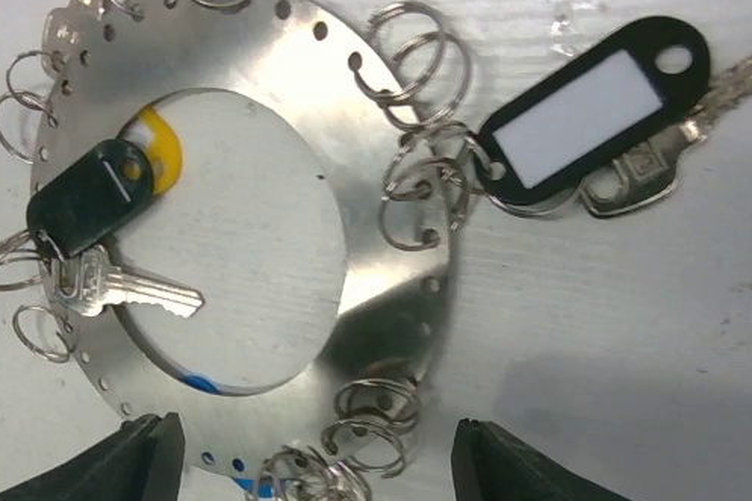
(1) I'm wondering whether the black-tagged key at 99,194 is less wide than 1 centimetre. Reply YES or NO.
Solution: NO
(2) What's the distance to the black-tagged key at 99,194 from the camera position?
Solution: around 0.192 metres
